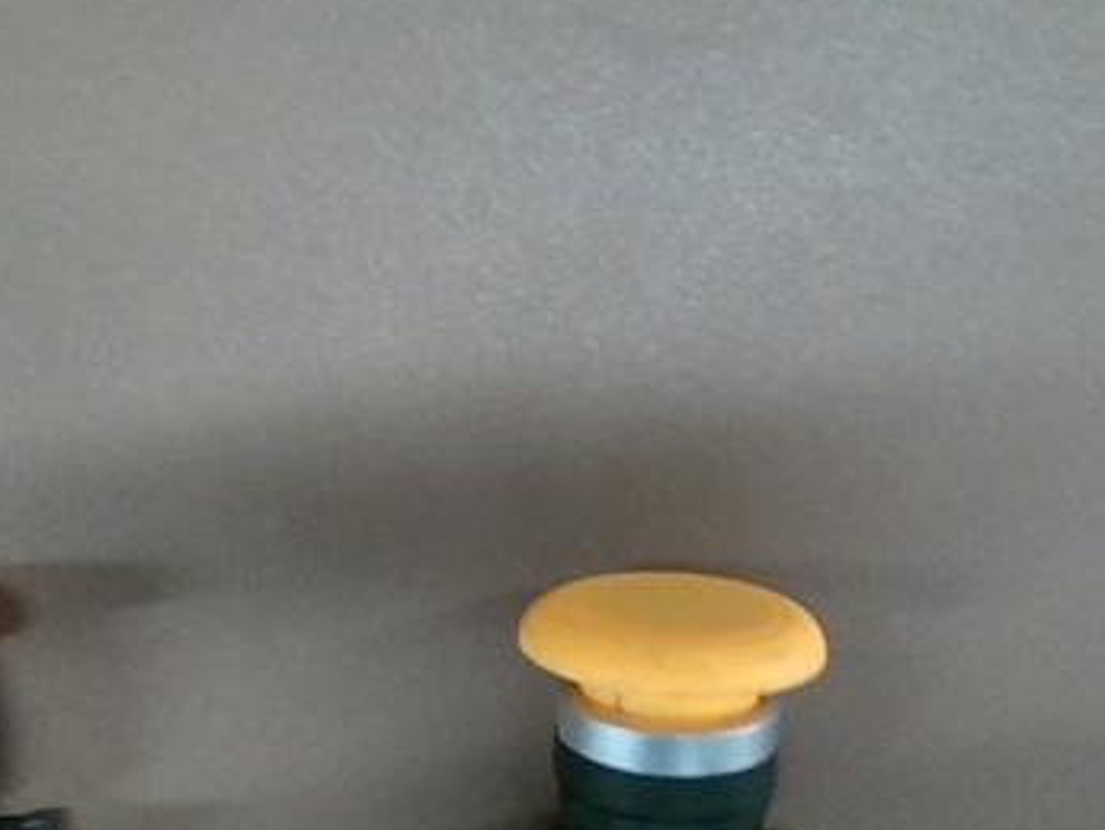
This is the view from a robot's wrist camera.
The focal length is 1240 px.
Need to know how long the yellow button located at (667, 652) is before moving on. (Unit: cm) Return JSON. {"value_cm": 4.0}
